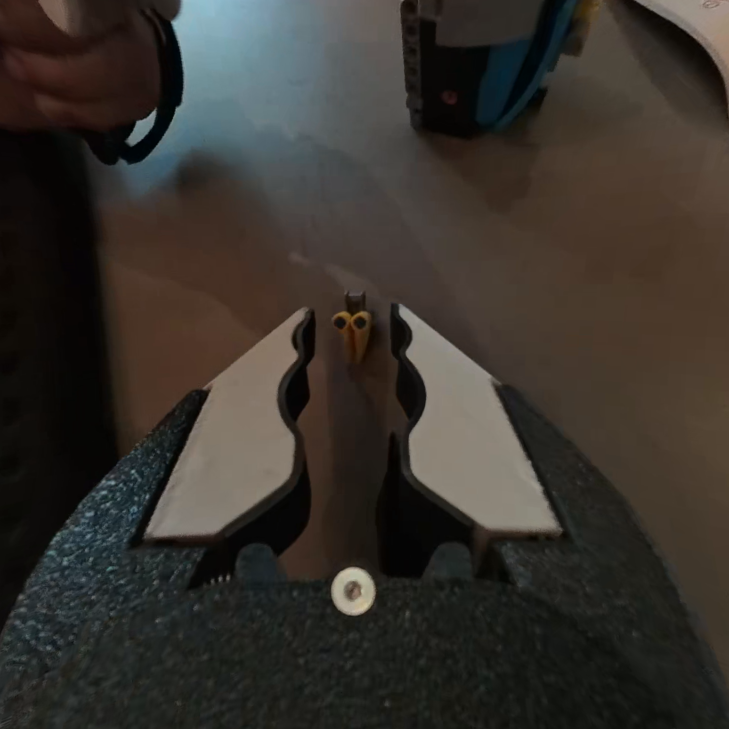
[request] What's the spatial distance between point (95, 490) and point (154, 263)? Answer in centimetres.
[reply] 15 centimetres
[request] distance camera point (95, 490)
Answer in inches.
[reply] 3 inches
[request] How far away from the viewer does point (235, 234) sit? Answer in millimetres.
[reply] 187 millimetres
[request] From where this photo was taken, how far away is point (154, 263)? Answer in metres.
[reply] 0.19 metres
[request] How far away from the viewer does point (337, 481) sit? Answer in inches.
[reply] 6 inches
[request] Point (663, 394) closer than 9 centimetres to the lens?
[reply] no
